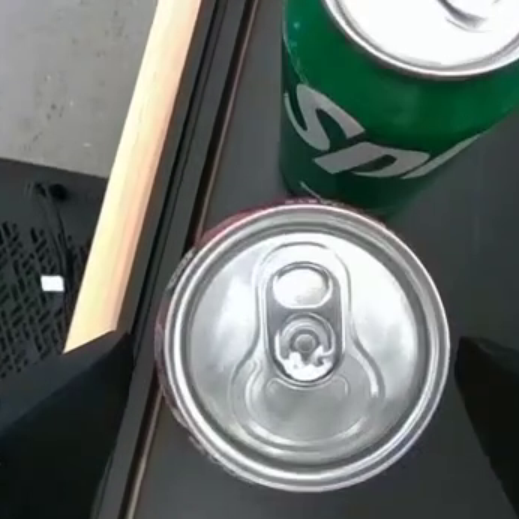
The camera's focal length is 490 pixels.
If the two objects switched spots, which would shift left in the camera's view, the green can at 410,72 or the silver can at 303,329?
the green can
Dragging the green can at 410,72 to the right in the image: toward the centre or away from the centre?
away from the centre
